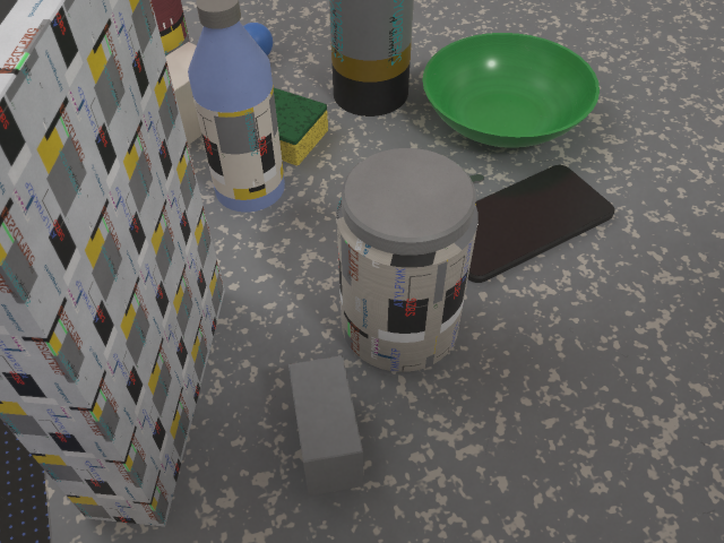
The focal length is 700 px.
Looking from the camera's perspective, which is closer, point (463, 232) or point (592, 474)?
point (463, 232)

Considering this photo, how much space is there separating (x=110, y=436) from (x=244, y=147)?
281 mm

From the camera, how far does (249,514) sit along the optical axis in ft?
1.443

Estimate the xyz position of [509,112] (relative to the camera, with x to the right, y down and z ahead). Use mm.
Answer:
(142, -153, 684)

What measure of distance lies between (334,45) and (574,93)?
22.9 centimetres

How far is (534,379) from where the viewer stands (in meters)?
0.502

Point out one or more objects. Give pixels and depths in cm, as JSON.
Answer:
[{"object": "bowl", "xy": [510, 88], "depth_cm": 70.6}, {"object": "bottle", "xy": [235, 110], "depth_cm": 52.3}, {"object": "jar", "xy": [404, 256], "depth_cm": 40.8}, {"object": "box", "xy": [327, 425], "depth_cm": 42.2}]

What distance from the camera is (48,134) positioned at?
0.857 feet

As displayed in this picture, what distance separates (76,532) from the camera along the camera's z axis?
16.98 inches

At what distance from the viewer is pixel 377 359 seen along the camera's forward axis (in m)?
0.493

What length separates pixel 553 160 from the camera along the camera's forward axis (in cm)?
64.7

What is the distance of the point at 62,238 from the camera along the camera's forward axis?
278 mm

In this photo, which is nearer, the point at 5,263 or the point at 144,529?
the point at 5,263

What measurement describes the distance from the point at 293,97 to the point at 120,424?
1.298 ft

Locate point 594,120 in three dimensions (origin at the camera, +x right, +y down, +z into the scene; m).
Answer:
(0.221, -0.144, 0.681)

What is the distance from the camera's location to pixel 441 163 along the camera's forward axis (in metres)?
0.436

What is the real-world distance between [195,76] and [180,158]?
4.77 inches
